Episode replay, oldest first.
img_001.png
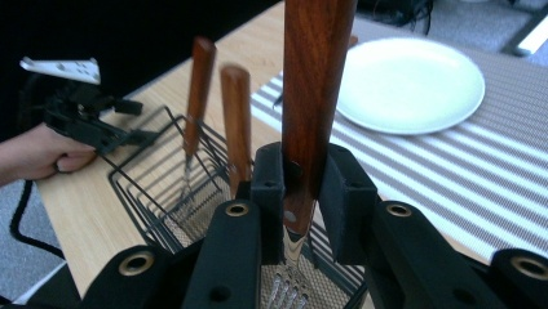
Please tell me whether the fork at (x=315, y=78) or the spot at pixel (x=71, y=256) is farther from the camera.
the spot at pixel (x=71, y=256)
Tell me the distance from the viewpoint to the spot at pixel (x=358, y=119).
about 36.1 cm
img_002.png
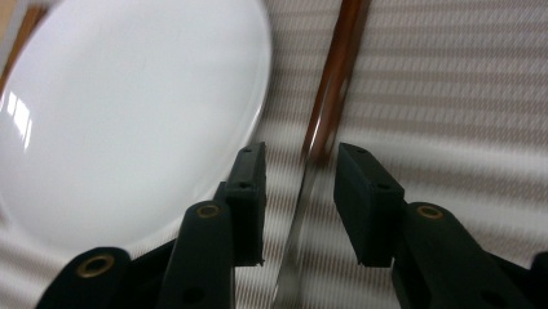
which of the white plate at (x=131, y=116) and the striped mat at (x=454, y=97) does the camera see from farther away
the white plate
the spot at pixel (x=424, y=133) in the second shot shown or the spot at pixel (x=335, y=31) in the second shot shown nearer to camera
the spot at pixel (x=424, y=133) in the second shot shown
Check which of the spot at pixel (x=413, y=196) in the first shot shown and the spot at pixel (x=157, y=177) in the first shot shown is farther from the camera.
the spot at pixel (x=157, y=177) in the first shot shown
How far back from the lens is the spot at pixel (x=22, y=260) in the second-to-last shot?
about 117.8 cm
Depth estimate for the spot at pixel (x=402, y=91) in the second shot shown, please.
about 13.1 cm
